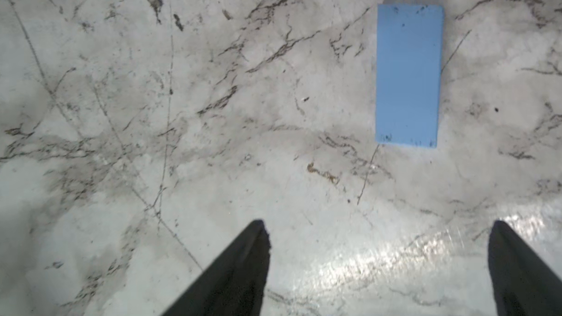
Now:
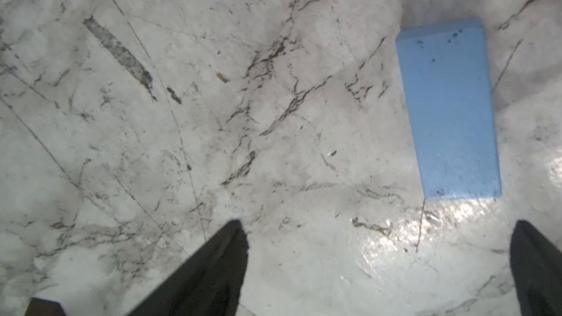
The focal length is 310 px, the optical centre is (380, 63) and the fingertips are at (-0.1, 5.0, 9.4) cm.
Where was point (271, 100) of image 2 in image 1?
[264, 42]
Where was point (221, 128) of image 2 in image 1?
[212, 59]
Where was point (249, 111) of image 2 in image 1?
[242, 49]
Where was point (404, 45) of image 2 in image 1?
[383, 11]
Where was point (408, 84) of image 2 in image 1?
[380, 48]
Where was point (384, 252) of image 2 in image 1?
[329, 201]
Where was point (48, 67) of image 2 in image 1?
out of view
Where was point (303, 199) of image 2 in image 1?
[268, 139]
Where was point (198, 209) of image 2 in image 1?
[167, 135]
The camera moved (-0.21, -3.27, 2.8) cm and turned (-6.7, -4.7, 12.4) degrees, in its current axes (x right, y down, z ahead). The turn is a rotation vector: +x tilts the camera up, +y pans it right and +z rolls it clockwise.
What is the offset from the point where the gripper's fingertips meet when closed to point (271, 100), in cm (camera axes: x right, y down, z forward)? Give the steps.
Same point in image 1: (264, 42)
Lens distortion: small
With the camera's turn undone = (264, 42) rotated by (6.7, 4.7, -12.4) degrees = (285, 29)
Shift in y = 29 − 100 = -71 px
Pixels from centre = 29 − 63 = -34 px
Depth = (focal length × move down − pixels from centre × move ahead) / shift = (310 × (-3.27) − (-34) × 2.8) / (-71) = (-1013.7 − (-95.2)) / (-71) = -918.5 / (-71) = 12.9 cm
Right of the camera = (x − centre x) × depth / focal length = (271 − 380) × 12.9 / 310 = -4.5 cm
Down from the camera = (y − centre y) × depth / focal length = (100 − 63) × 12.9 / 310 = 1.5 cm
From the fingertips = (right, down, depth) − fingertips = (-4.5, 1.5, 12.9) − (-0.1, 5.0, 9.4) = (-4.4, -3.5, 3.5) cm
Would the fingertips close on that exact spot? no
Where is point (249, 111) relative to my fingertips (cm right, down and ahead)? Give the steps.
Same point in image 1: (242, 49)
Lens distortion: small
With the camera's turn undone = (242, 49) rotated by (6.7, 4.7, -12.4) degrees = (267, 40)
Shift in y = 40 − 111 = -71 px
Pixels from centre = 40 − 63 = -23 px
Depth = (focal length × move down − pixels from centre × move ahead) / shift = (310 × (-3.27) − (-23) × 2.8) / (-71) = (-1013.7 − (-64.4)) / (-71) = -949.3 / (-71) = 13.4 cm
Right of the camera ≈ -5.6 cm
Down from the camera ≈ 1.9 cm
From the fingertips = (right, down, depth) − fingertips = (-5.6, 1.9, 13.4) − (-0.1, 5.0, 9.4) = (-5.5, -3.1, 4.0) cm
Would the fingertips close on that exact spot? no
